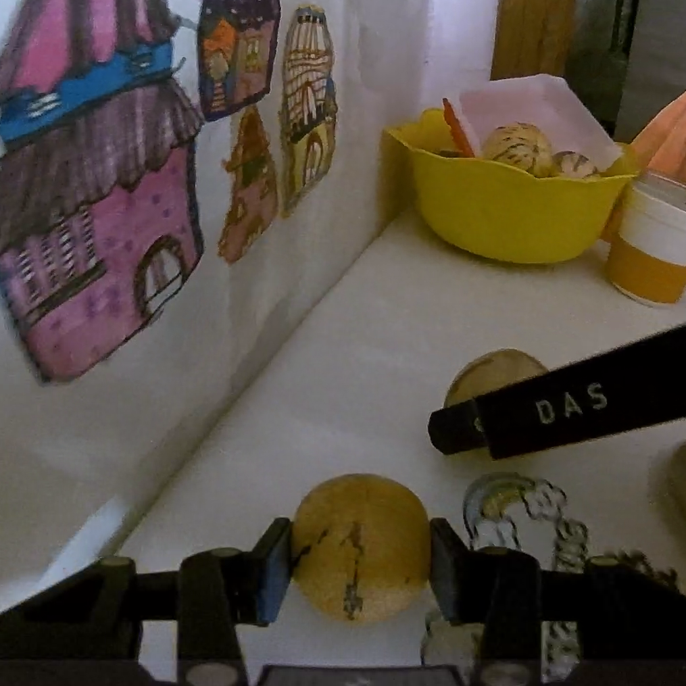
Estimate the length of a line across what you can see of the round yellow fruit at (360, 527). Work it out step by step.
Actual size ≈ 4.3 cm
Edges: (360, 474), (360, 623)
Size in the image = 623 − 474 = 149 px
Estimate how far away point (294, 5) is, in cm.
15.9
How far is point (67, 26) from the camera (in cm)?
7.3
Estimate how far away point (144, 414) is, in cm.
15.4
